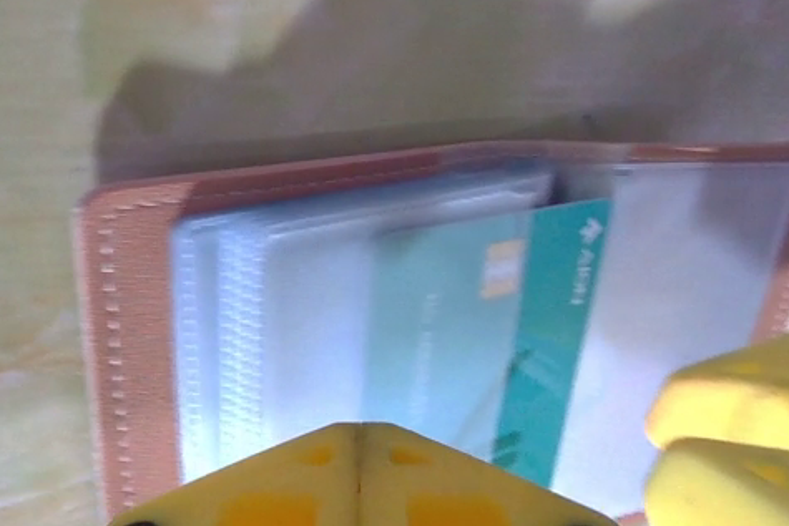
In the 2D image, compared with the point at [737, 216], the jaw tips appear lower.
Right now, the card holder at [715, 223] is 0.091 m from the gripper tips.
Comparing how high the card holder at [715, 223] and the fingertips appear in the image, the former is higher.
